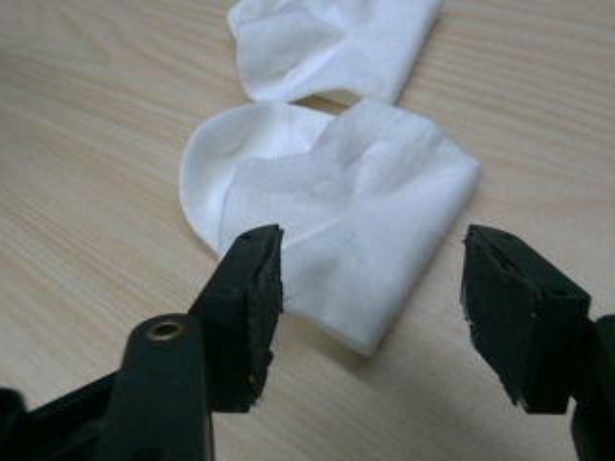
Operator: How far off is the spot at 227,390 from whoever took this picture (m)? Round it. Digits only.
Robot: 0.08
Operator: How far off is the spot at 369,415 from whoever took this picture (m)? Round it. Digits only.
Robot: 0.12
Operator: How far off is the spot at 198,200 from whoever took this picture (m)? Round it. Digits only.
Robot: 0.16
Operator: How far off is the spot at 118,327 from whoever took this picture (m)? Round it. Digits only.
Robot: 0.15
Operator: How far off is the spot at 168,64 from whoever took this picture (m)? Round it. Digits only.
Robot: 0.23
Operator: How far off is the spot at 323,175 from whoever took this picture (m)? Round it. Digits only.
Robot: 0.15
